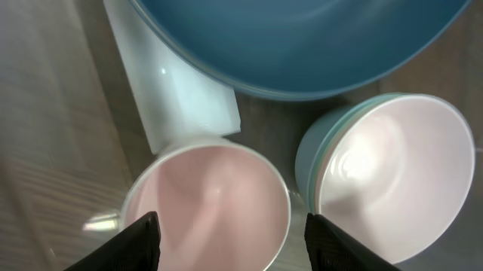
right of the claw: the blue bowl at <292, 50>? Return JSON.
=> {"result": true}
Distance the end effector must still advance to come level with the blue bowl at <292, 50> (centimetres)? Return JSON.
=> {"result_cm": 11.9}
